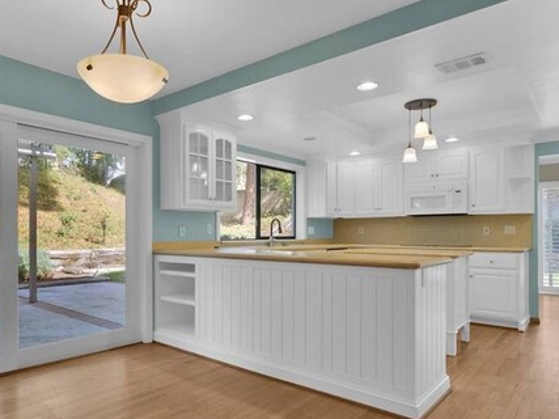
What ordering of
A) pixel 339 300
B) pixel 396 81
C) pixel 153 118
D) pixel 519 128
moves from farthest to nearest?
pixel 519 128 → pixel 153 118 → pixel 396 81 → pixel 339 300

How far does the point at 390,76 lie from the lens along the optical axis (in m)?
3.18

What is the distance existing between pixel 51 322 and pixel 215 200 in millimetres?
1937

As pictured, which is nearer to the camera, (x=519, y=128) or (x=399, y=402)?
(x=399, y=402)

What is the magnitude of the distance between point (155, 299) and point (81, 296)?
28.7 inches

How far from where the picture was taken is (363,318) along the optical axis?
2.68 m

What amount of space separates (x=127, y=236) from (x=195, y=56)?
6.03 feet

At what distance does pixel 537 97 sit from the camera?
3.89m

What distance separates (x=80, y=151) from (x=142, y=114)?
2.41 feet

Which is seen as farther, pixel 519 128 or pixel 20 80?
pixel 519 128

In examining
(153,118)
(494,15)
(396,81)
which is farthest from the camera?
(153,118)

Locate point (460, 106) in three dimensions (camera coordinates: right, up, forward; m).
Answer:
(1.88, 1.08, 4.66)

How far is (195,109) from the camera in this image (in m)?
3.87

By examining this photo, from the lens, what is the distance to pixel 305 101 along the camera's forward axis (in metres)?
3.71

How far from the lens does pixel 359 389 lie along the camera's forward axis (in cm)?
267

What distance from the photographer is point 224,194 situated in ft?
14.5

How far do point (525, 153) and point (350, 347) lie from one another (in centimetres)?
388

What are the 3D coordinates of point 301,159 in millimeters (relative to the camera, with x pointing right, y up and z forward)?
(320, 774, 6531)

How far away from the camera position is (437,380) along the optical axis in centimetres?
281

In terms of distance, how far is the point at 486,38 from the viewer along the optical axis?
2.62m

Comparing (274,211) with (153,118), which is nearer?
(153,118)

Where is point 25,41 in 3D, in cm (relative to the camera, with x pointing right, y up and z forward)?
(-179, 118, 277)

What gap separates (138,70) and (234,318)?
219cm
